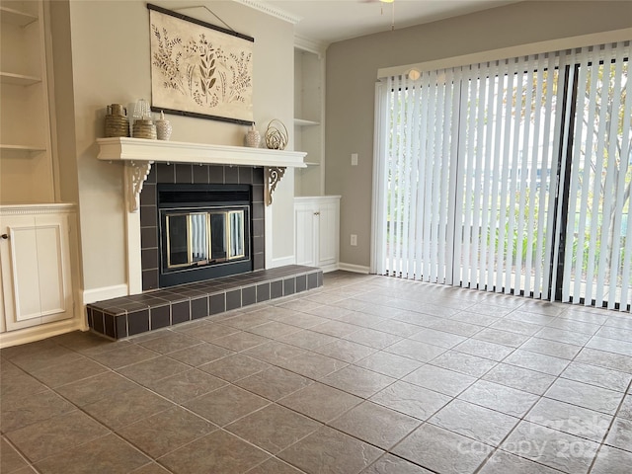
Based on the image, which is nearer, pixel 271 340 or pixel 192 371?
pixel 192 371

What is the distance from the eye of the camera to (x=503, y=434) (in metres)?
1.93

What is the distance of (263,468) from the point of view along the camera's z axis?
169cm

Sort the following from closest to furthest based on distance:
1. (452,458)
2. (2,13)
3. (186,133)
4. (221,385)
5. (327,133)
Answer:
(452,458), (221,385), (2,13), (186,133), (327,133)

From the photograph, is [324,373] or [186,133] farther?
[186,133]

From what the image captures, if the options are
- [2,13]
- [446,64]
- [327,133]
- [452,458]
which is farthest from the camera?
[327,133]

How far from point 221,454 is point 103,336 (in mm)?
1681

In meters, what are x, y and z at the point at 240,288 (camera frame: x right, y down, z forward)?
(-0.61, 0.42, 3.75)

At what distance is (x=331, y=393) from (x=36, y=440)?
49.8 inches

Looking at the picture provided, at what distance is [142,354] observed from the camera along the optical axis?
2.78 meters

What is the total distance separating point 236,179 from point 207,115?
60 centimetres

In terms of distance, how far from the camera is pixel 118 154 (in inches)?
119

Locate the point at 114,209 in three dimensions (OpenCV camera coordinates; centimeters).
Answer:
(-142, -19, 329)

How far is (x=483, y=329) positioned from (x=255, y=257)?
210 centimetres

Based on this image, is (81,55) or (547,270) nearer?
(81,55)

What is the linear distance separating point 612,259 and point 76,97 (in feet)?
13.6

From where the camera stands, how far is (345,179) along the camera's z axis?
213 inches

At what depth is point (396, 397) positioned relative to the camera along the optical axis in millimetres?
2250

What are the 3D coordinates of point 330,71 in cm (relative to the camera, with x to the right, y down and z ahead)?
(17, -193, 544)

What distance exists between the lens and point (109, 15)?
3.14 metres

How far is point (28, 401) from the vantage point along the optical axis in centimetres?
219

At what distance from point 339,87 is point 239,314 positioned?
120 inches

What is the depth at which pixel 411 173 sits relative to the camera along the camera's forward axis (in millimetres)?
4824
